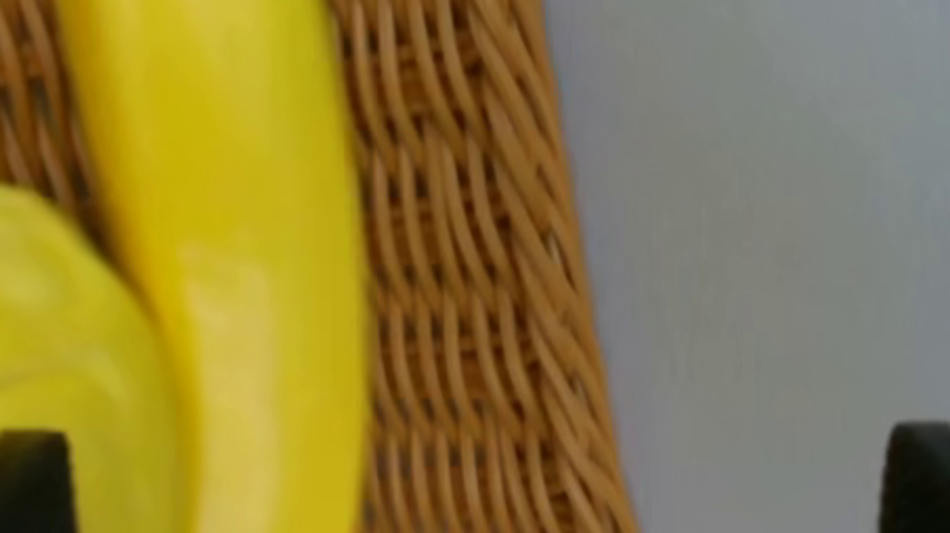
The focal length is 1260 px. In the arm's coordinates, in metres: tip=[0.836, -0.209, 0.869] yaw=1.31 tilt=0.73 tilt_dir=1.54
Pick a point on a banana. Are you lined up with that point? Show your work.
Banana: pixel (217, 183)
Going straight down, the gripper lands at: (178, 330)
Gap right in the image: about 0.007 m
Gap up in the image: about 0.018 m
Image right, in the arm's axes = (cos(yaw), sin(yaw)) = (cos(1.31), sin(1.31)) = (0.258, 0.966)
Image up, in the arm's axes = (-sin(yaw), cos(yaw)) = (-0.966, 0.258)
Move = gap right * image right + gap up * image up = 0.007 * (0.258, 0.966) + 0.018 * (-0.966, 0.258) = (-0.016, 0.011) m
Goal = tip + move = (0.836, -0.209) + (-0.016, 0.011) = (0.820, -0.198) m
Distance to move = sqrt((-0.016)^2 + 0.011^2) = 0.019 m
Lined up (within 0.02 m)? 0.019 < 0.02, so yes
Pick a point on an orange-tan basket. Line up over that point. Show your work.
Orange-tan basket: pixel (445, 78)
Going straight down, the gripper lands at: (178, 330)
Gap right in the image: about 0.044 m
Gap up in the image: about 0.028 m
Image right, in the arm's axes = (cos(yaw), sin(yaw)) = (cos(1.31), sin(1.31)) = (0.258, 0.966)
Image up, in the arm's axes = (-sin(yaw), cos(yaw)) = (-0.966, 0.258)
Move = gap right * image right + gap up * image up = 0.044 * (0.258, 0.966) + 0.028 * (-0.966, 0.258) = (-0.016, 0.050) m
Goal = tip + move = (0.836, -0.209) + (-0.016, 0.050) = (0.820, -0.159) m
Distance to move = sqrt((-0.016)^2 + 0.050^2) = 0.052 m
Already lined up (within 0.02 m)? 0.052 >= 0.02, so no
